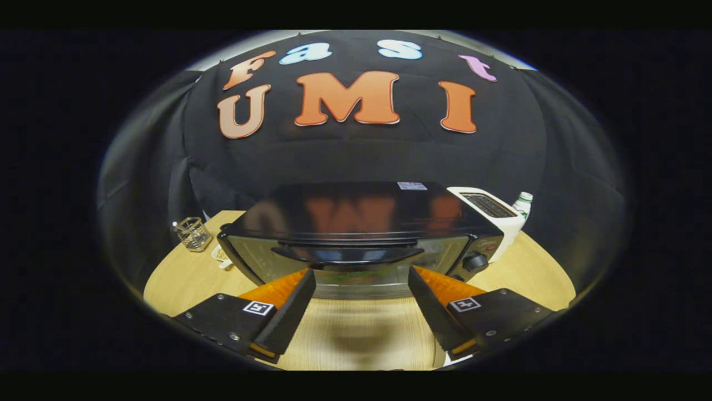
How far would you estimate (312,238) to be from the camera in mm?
170

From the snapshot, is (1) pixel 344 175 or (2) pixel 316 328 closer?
(2) pixel 316 328

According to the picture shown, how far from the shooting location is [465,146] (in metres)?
0.613

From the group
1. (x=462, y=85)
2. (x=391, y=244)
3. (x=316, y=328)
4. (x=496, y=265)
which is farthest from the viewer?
(x=462, y=85)

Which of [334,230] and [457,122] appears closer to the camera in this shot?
[334,230]

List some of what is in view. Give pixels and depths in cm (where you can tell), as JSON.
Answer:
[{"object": "bottle", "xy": [523, 204]}, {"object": "white pop-up toaster", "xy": [493, 214], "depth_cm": 29.7}, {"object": "oven door", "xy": [356, 267]}, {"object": "toaster oven", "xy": [361, 234], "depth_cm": 17.7}]

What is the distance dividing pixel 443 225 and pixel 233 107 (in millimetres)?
943

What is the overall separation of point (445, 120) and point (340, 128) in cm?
40.7

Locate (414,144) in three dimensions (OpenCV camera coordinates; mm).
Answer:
(203, -275, 632)

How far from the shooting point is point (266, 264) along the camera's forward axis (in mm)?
193

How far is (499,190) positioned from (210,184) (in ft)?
4.950

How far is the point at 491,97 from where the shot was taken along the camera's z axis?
468mm

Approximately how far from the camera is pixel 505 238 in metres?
0.281

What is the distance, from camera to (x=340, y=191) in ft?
0.982

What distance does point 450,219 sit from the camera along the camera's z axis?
8.07 inches

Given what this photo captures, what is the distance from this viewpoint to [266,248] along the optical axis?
0.174m

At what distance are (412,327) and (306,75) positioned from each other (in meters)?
0.886

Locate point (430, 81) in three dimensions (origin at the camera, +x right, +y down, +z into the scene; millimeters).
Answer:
(264, -547, 481)
